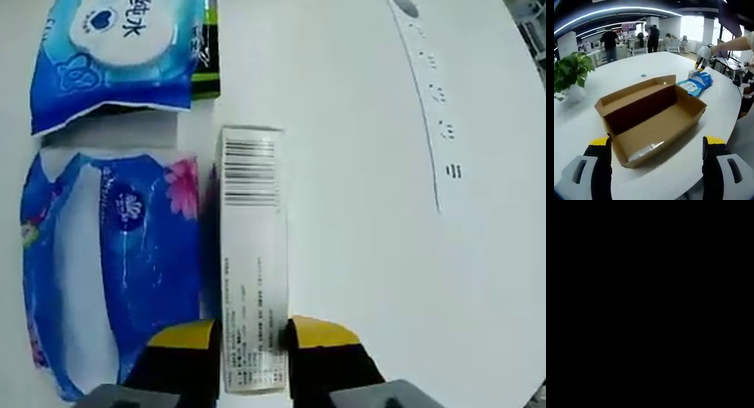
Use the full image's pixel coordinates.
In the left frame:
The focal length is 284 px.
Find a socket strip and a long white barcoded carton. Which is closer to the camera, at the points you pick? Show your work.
Socket strip: pixel (435, 107), depth ≈ 23.4 cm
Long white barcoded carton: pixel (253, 243), depth ≈ 11.1 cm
Compare the depths: 11.1 < 23.4
Answer: long white barcoded carton
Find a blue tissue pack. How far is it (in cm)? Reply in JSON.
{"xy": [112, 267], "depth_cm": 10.1}
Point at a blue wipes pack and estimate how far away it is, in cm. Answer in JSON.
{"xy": [124, 4], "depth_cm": 14.0}
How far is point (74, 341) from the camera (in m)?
0.09
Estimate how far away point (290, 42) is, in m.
0.20
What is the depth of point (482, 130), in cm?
25.4
